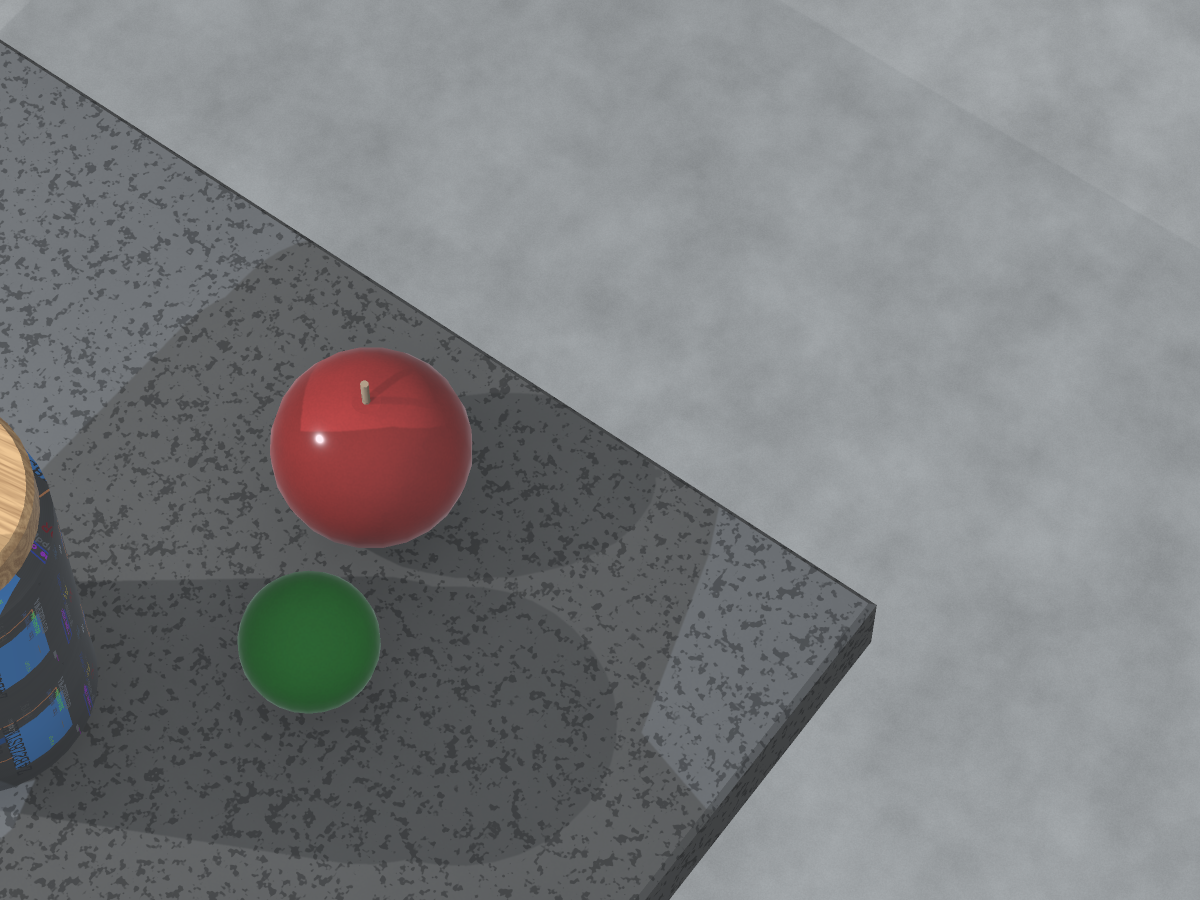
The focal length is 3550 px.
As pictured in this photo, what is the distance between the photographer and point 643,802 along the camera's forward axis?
1.063 m

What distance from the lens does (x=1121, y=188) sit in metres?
2.032

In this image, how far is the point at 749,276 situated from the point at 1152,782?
14.62 inches

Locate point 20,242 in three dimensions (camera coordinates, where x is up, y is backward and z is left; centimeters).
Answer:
(6.8, -115.9, 18.9)

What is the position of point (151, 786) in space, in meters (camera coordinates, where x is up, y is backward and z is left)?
(-0.101, -1.065, 0.135)

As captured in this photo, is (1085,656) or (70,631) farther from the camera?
(1085,656)

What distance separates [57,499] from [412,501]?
123mm

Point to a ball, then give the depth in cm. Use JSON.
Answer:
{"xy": [309, 642], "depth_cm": 104.3}

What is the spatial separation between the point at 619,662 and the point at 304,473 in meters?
0.113

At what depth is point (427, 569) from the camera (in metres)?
1.101

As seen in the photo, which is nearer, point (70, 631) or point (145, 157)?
point (70, 631)

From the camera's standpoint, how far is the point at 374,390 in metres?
1.066

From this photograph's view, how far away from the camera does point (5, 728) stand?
40.38 inches

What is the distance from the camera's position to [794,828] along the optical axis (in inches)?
72.40

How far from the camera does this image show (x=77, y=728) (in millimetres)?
1062

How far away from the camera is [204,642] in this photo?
3.571 ft

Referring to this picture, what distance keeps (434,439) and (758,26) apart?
106.0cm

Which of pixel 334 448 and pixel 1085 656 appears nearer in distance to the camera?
pixel 334 448
